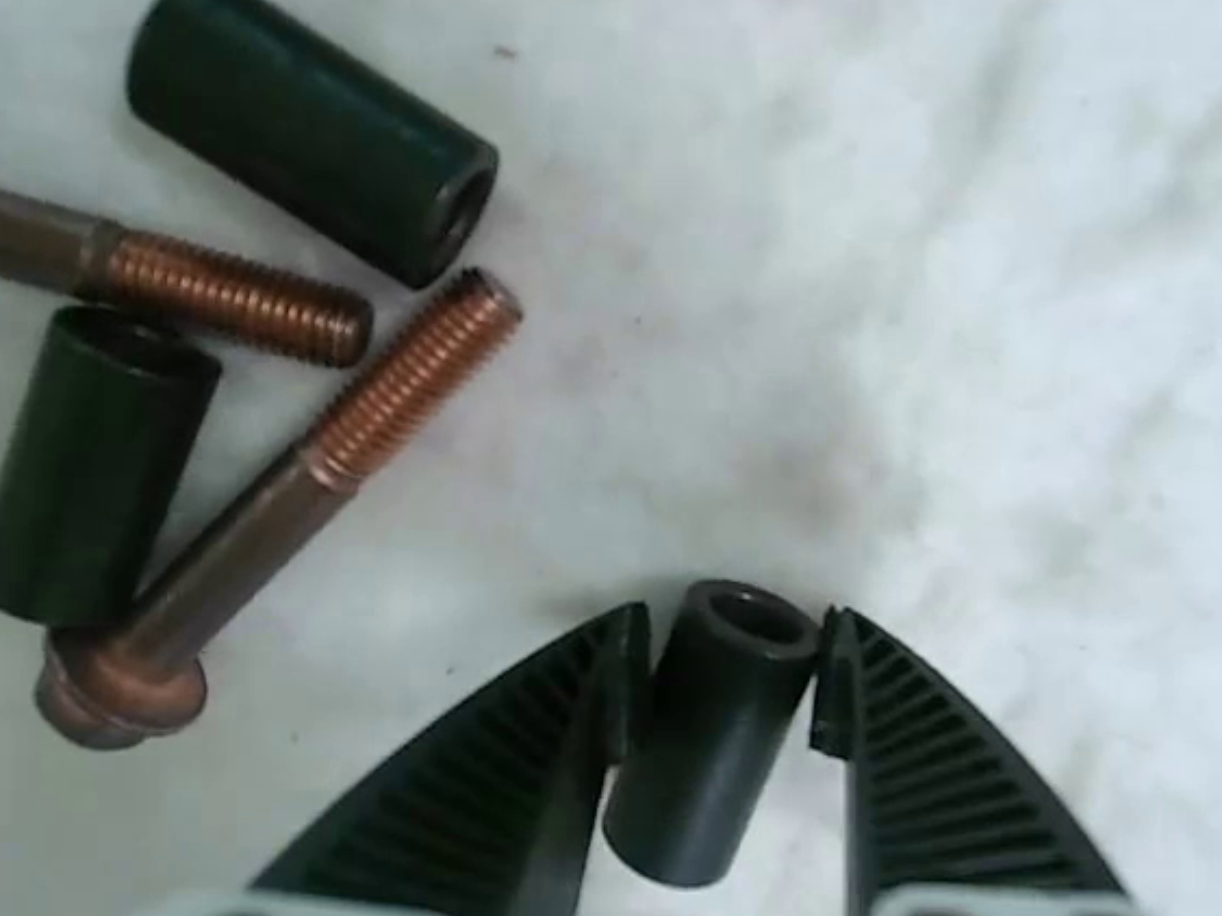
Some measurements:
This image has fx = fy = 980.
> how wide would u say the black sleeve seen at [708, 749] is
Reply in plain English.
It measures about 17 mm.
